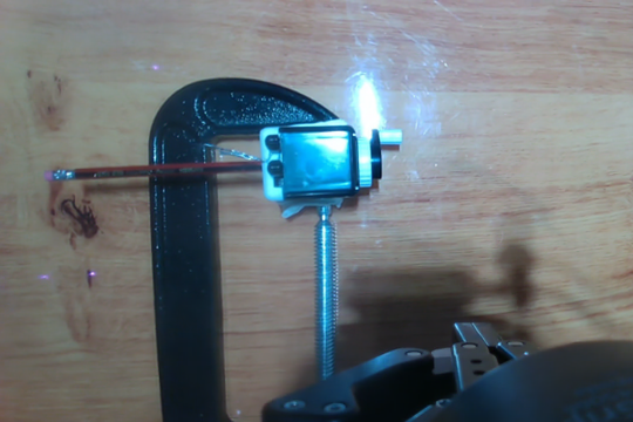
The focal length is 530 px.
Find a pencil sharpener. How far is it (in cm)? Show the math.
Pixel: (321, 162)
Edge pixels: (263, 163), (380, 156)
Size in pixels = √((380 - 263)² + (163 - 156)²) = 117 px
Physical size ≈ 7.8 cm
Distance = focal length · physical size / size in pixels = 530 · 7.8 / 117 = 35.3 cm
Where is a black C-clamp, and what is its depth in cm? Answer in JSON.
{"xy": [219, 107], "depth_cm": 38.6}
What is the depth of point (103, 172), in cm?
37.9
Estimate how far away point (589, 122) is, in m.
0.408
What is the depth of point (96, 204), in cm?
40.2
